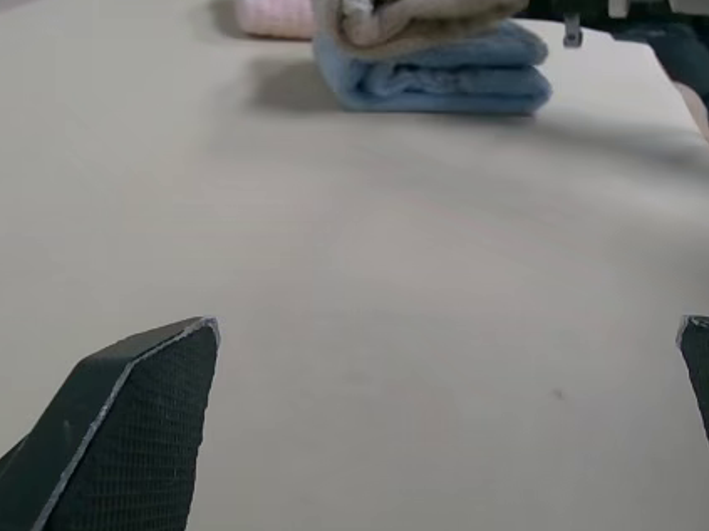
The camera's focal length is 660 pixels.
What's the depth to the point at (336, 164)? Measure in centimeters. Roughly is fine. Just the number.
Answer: 36
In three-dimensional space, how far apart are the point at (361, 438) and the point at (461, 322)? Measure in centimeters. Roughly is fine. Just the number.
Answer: 7
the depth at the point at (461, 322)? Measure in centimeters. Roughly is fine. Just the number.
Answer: 25
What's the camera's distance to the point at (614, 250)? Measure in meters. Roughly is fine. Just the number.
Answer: 0.30
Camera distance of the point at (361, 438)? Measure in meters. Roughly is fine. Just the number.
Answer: 0.19
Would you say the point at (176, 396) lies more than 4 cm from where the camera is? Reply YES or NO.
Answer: YES
